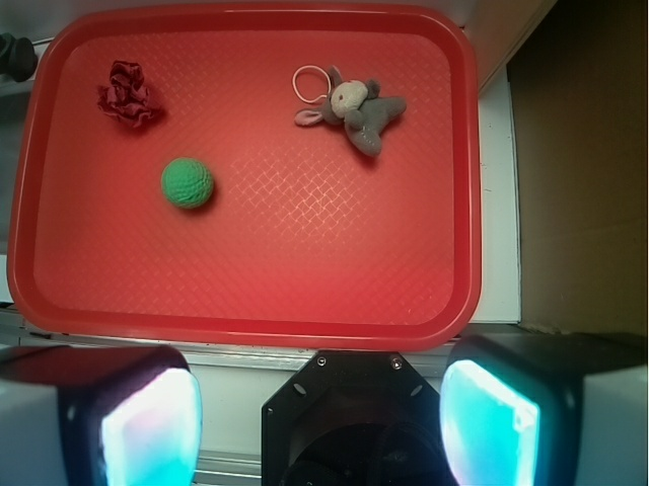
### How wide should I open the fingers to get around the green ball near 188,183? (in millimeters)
That'd be about 40 millimeters.

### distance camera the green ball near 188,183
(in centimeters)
Around 25.8 centimeters.

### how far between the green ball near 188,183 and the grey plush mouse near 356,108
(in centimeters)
approx 14.2 centimeters

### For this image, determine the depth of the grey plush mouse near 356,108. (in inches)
It's about 10.1 inches away.

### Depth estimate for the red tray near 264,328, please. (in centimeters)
About 27.6 centimeters.

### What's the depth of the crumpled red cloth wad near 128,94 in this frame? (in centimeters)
27.0 centimeters or so.

